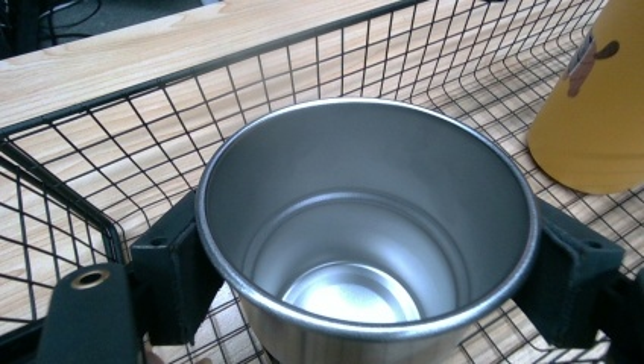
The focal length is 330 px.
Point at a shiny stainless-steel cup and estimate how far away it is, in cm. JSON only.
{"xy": [368, 220], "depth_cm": 12.7}
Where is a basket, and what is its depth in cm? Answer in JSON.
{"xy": [459, 79], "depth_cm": 22.4}
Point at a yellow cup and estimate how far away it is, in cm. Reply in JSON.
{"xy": [587, 129], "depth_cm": 14.9}
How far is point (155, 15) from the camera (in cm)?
132.1
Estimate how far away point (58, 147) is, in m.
0.198
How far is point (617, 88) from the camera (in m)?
0.130
